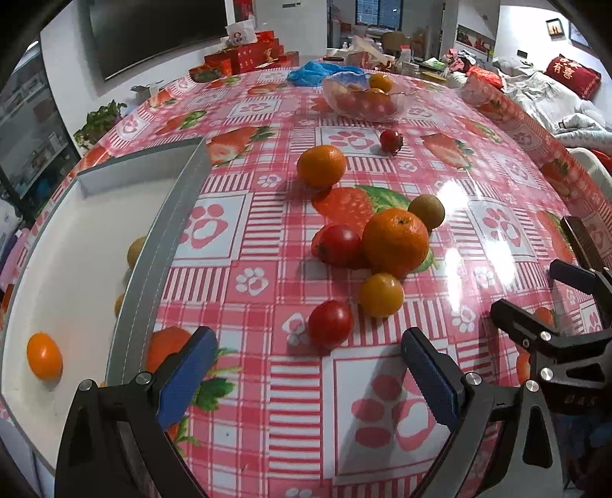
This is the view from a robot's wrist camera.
Operator: Point to the tray, then give the depth in cm. Don't guess: give 'null' if it isn't shown.
Robot: <161, 245>, 13 centimeters
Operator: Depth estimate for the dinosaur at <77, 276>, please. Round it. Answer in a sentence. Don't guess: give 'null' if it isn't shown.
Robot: null
